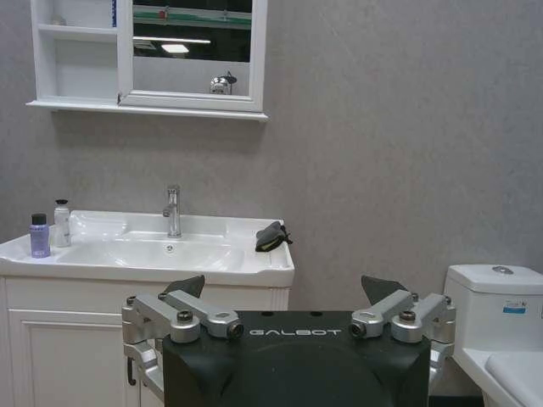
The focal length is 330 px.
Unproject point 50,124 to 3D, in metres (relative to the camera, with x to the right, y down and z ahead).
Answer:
(-0.778, -0.293, 1.178)

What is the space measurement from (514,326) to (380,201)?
0.636 metres

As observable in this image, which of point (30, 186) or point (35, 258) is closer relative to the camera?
point (35, 258)

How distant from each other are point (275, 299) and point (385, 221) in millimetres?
627

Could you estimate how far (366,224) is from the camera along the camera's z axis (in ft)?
4.122

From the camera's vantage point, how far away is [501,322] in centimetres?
115.9

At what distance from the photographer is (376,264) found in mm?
1283

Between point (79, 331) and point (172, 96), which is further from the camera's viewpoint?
point (172, 96)

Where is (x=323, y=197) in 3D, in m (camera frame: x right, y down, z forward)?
(0.209, -0.033, 1.238)

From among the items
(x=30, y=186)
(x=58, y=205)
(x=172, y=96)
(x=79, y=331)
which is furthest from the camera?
(x=30, y=186)

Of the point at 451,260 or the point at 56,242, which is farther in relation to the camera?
the point at 451,260

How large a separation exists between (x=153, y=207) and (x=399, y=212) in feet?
3.020

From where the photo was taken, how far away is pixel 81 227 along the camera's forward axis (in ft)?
3.858

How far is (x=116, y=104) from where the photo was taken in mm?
1090

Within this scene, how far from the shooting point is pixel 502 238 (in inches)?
49.93

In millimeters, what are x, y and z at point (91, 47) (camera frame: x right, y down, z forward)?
(-604, -542, 1126)

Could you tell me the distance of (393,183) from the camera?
1231 millimetres

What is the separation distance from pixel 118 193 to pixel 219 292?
643mm

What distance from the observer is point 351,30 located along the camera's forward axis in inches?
44.90

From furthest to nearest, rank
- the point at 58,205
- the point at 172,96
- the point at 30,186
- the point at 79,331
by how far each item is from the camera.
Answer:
the point at 30,186
the point at 172,96
the point at 58,205
the point at 79,331

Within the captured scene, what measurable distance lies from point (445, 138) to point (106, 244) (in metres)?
1.254

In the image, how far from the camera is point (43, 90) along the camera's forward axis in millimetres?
1088

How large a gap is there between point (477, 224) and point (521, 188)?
0.206 metres
